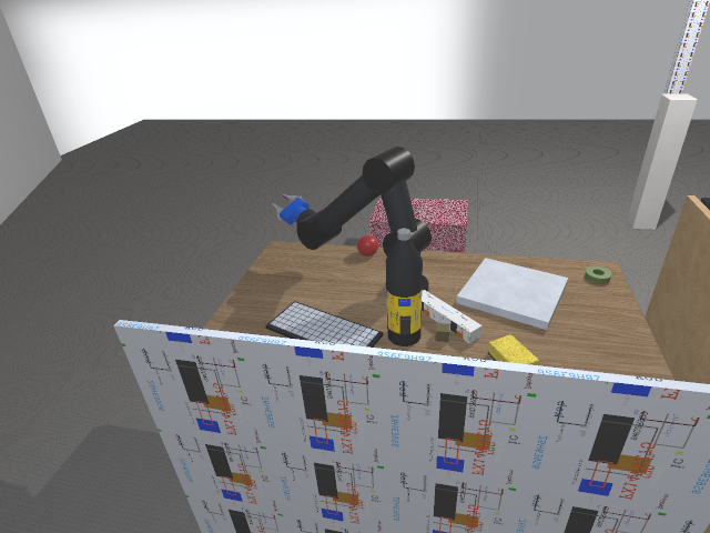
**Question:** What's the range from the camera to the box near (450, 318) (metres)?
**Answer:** 1.21 metres

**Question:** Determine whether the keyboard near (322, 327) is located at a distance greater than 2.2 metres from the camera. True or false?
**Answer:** false

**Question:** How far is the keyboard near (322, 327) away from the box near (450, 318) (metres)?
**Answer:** 0.34 metres

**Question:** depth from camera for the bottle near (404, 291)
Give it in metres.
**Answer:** 1.09 metres

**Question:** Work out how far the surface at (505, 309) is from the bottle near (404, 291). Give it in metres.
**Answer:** 0.33 metres

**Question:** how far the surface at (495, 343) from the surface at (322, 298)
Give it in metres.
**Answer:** 0.52 metres

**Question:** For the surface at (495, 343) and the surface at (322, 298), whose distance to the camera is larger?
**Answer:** the surface at (322, 298)

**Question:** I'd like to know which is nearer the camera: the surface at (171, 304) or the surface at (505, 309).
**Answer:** the surface at (505, 309)

